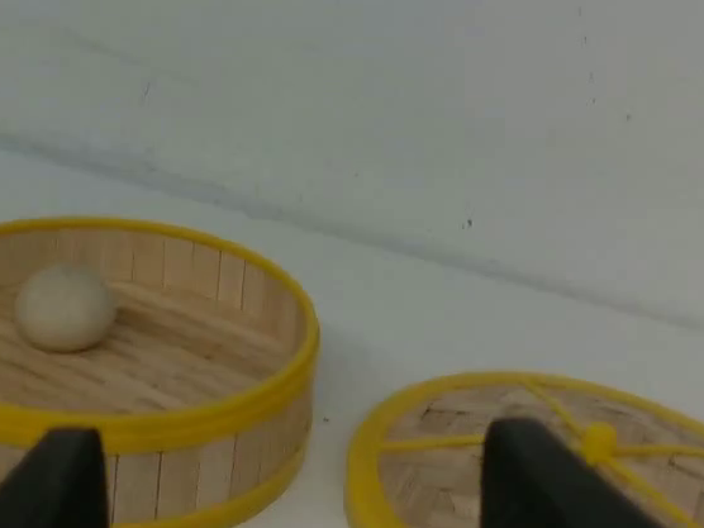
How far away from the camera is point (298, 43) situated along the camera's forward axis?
2.617ft

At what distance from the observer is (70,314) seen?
22.45 inches

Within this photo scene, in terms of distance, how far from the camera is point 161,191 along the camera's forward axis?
874 mm

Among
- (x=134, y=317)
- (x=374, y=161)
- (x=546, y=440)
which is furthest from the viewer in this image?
(x=374, y=161)

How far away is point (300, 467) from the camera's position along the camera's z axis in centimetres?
56.5

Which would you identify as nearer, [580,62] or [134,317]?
[134,317]

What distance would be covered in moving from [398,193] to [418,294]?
84 mm

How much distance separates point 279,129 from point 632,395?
1.069 ft

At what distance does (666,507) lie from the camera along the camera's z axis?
51.5cm

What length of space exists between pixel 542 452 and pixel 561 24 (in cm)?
65.2

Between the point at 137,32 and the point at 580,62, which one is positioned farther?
the point at 137,32

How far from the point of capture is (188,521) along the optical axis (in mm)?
496

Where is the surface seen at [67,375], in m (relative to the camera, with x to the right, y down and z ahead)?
(-0.140, 0.055, 0.561)

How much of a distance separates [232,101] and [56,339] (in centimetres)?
31.2

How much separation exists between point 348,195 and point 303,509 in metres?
0.335

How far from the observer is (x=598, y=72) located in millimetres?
732

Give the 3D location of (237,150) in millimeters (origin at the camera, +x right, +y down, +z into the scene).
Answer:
(-85, -85, 846)

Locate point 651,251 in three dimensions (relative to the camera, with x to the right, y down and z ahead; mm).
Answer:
(192, -9, 764)

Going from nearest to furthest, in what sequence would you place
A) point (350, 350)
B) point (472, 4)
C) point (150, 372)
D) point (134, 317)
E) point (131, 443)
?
1. point (131, 443)
2. point (150, 372)
3. point (134, 317)
4. point (350, 350)
5. point (472, 4)

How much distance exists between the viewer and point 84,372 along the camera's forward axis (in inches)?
22.16

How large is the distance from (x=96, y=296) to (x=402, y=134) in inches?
11.46

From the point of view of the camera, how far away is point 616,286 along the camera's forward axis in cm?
78.2

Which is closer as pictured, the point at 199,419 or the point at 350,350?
the point at 199,419
